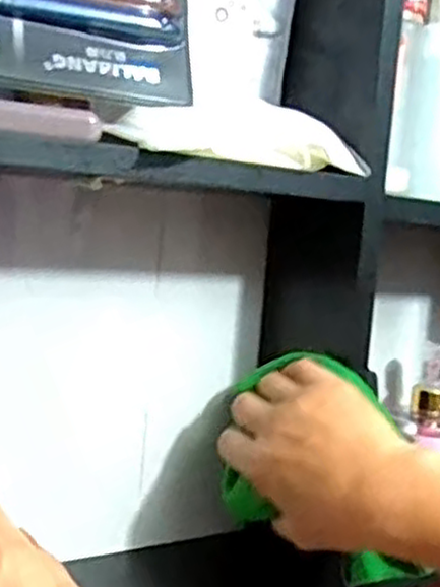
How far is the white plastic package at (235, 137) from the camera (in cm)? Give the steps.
Opposite edges: (103, 130), (368, 166)
Real size ≈ 15.1 cm
Size in pixels = √((368 − 103)² + (166 − 130)²) = 267 px
Focal length ≈ 770 px
Distance = focal length × real size / size in pixels = 770 × 15.1 / 267 = 43.5 cm
